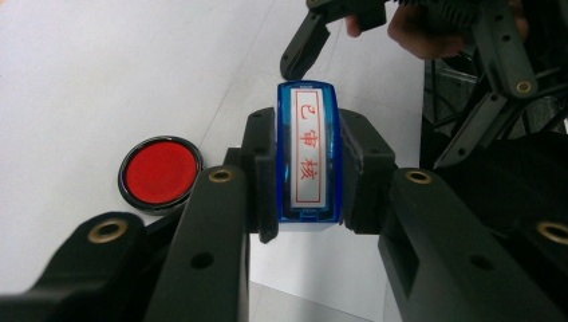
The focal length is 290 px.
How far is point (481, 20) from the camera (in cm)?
13.7
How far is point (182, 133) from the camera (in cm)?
27.0
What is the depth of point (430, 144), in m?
0.337
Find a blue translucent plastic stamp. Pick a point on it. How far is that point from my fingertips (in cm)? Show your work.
Where the fingertips would meet: at (296, 148), depth ≈ 10.8 cm
Blue translucent plastic stamp: at (308, 137), depth ≈ 10.2 cm
Forward = object depth - fingertip depth = 10.2 - 10.8 = -0.6 cm
Right of the fingertips ≈ 0.4 cm
Down from the fingertips ≈ -0.4 cm
Straight-line distance = sqrt(forward^2 + right^2 + down^2) = sqrt((-0.6)^2 + 0.4^2 + (-0.4)^2) = 0.8 cm
